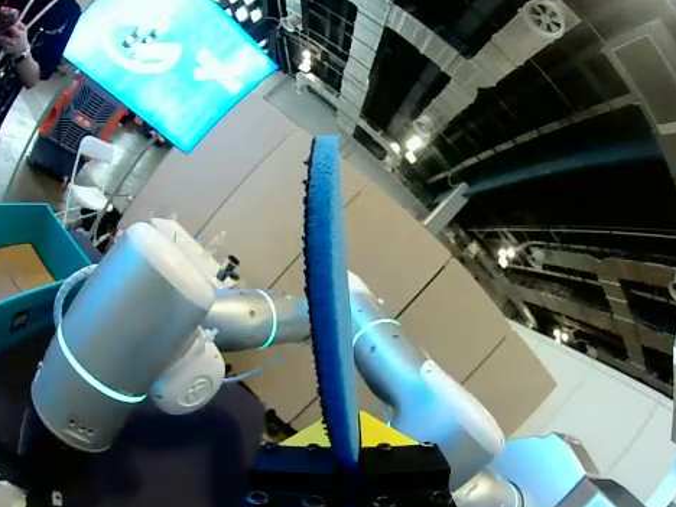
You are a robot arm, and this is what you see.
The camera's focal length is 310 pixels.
- the spot at pixel 588,364 depth (from camera): 2.05 meters.
- which nearer the spot at pixel 535,132 vs the spot at pixel 293,256: The spot at pixel 293,256.
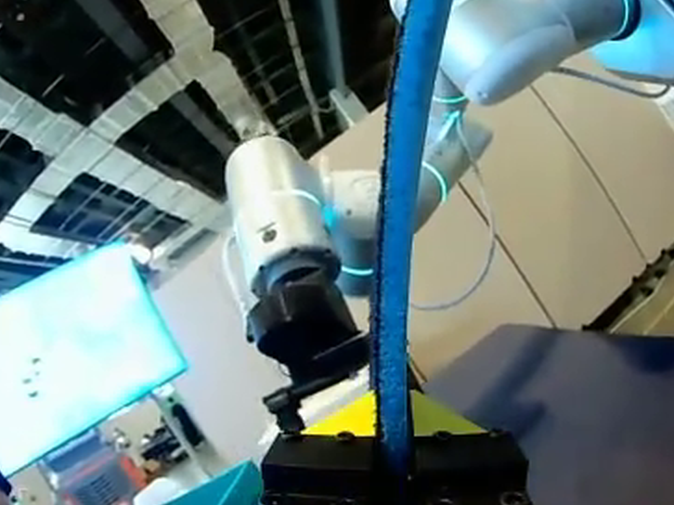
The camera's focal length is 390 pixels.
- the insole at 409,123 depth (from camera): 0.07 meters.
- which nearer the spot at pixel 223,338 vs the spot at pixel 151,166: The spot at pixel 223,338.
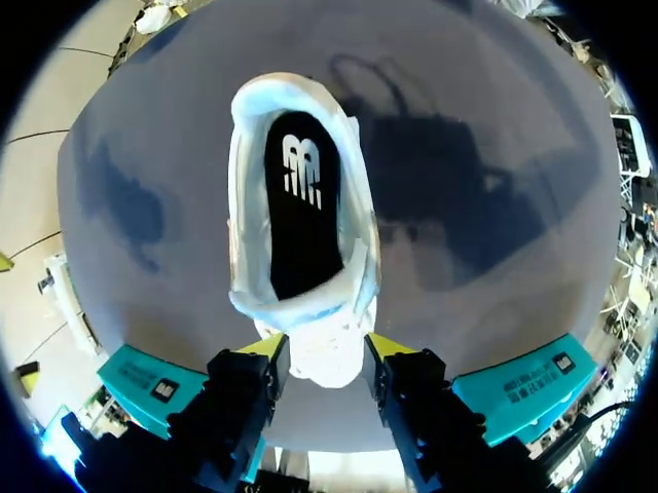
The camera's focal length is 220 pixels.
- the single black insole at 302,215 depth (from camera): 0.17 meters.
- which nearer the spot at pixel 242,217 vs the spot at pixel 187,115: The spot at pixel 242,217.
